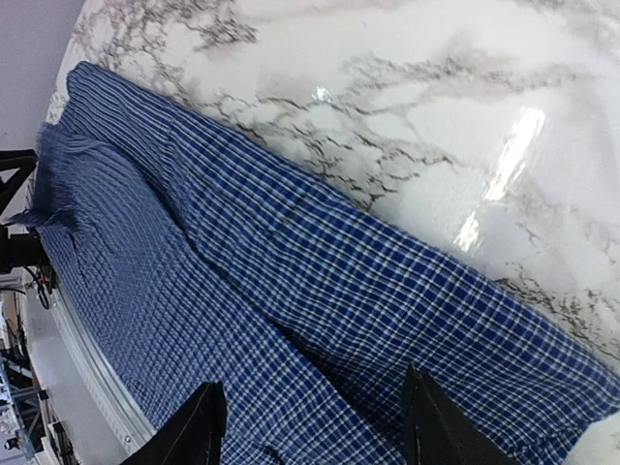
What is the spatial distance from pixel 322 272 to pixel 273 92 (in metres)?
0.117

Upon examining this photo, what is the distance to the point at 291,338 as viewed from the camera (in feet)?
0.530

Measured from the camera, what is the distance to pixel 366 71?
16.1 cm

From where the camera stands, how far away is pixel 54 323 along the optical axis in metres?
0.481

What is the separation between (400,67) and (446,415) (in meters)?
0.153

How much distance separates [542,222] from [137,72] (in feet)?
1.178

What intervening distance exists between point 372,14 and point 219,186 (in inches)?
5.13

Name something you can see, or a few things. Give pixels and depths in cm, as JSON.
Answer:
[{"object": "checked cloth", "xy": [290, 291], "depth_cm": 15.6}]

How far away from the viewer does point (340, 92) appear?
0.557 feet

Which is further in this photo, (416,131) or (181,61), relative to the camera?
(181,61)

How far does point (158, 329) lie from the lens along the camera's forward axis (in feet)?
0.707

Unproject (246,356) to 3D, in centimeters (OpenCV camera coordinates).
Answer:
(-2.9, 6.7, 16.7)

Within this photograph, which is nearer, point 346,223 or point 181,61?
point 346,223

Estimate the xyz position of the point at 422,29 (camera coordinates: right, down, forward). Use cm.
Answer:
(6.2, -10.3, 14.2)

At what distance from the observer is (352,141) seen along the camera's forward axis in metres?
0.167

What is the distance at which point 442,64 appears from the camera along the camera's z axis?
139 millimetres

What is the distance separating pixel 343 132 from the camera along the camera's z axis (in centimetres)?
17.0

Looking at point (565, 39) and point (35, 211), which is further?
point (35, 211)
